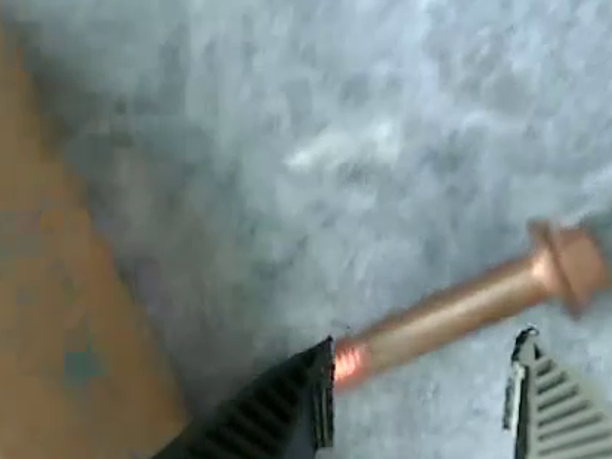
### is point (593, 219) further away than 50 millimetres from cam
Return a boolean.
true

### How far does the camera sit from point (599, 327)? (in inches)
approximately 5.0 inches

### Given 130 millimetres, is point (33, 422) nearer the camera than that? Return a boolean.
true

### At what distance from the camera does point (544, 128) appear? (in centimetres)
approximately 11.6 centimetres

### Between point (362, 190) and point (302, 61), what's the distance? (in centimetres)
approximately 2.5 centimetres

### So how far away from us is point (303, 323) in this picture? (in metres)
approximately 0.137 metres

